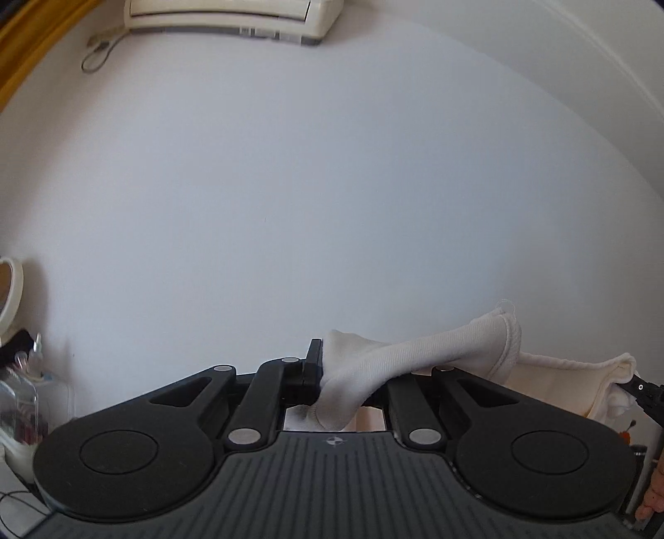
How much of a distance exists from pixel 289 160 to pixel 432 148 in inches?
15.30

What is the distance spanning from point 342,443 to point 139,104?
1.013m

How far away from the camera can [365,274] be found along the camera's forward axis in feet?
2.219

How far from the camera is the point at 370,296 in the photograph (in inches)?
26.30

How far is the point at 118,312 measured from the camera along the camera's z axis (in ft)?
1.916

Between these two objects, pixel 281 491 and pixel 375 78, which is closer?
pixel 281 491

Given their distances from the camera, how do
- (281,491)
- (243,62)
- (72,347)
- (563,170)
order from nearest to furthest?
(281,491) < (72,347) < (243,62) < (563,170)

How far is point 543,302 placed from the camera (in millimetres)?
733

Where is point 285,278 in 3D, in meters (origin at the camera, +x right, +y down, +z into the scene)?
(-0.103, 0.013, 0.652)

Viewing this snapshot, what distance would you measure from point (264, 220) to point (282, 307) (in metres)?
0.196

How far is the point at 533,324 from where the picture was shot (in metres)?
0.713

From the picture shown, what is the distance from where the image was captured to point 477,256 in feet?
2.380

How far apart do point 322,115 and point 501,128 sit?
0.596 metres

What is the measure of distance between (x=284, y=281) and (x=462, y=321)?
16.60 inches

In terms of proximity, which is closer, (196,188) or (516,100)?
(196,188)

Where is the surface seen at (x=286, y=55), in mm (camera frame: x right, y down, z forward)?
(-148, -673, 779)

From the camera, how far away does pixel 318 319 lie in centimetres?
64.4

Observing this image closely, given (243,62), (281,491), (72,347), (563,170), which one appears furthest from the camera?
(563,170)

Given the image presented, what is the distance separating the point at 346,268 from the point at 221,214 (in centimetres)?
30.5

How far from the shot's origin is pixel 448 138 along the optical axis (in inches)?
30.99

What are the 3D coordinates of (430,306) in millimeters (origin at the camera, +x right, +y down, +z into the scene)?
(220, 78, 681)

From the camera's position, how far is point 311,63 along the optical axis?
2.567ft

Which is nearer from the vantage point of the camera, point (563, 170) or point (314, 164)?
point (314, 164)
